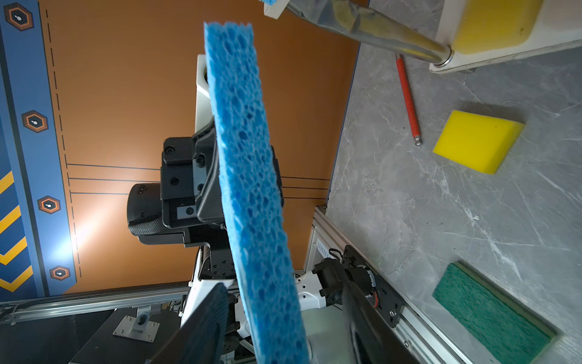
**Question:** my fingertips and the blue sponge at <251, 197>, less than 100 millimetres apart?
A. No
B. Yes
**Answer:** B

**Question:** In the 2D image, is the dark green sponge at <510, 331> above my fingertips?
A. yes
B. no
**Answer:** B

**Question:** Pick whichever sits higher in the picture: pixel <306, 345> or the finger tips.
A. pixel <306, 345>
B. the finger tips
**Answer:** B

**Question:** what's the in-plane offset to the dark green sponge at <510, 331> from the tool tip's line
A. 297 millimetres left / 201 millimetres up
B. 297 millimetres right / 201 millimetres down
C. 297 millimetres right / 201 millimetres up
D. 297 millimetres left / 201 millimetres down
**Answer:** B

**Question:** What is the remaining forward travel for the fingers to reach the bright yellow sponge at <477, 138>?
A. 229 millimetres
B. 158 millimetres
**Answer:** A

